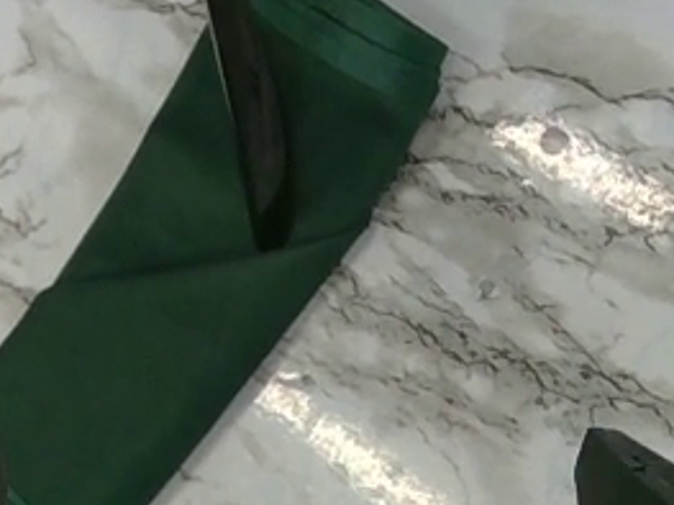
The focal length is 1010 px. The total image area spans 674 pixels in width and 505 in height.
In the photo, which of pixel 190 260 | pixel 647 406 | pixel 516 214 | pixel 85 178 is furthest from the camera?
pixel 85 178

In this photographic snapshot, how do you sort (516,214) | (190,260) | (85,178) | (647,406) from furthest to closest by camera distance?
(85,178), (190,260), (516,214), (647,406)

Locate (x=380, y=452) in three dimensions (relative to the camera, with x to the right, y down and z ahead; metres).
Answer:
(0.015, 0.067, 0.336)

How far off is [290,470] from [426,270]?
0.09m

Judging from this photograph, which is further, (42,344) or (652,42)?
(42,344)

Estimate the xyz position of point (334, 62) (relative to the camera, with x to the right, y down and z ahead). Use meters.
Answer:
(-0.001, -0.059, 0.321)

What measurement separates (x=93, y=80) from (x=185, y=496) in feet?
0.54

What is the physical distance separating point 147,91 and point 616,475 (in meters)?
0.29

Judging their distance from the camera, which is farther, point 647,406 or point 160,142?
point 160,142

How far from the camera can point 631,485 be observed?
0.12 metres

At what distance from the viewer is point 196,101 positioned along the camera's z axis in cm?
34.6

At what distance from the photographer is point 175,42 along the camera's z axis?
383 mm

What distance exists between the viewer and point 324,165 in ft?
1.08

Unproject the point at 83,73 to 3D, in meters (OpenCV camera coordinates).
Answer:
(-0.099, -0.070, 0.399)

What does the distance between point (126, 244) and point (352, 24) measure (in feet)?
0.37

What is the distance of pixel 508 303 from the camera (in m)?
0.32

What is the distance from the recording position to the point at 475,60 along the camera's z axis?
0.34 metres

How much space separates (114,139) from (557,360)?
0.618 ft

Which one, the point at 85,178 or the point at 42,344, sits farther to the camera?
the point at 85,178

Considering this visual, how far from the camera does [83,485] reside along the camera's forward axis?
35.5cm

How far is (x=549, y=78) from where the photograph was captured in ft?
1.07

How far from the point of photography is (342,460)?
34.1 centimetres

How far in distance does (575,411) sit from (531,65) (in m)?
0.11
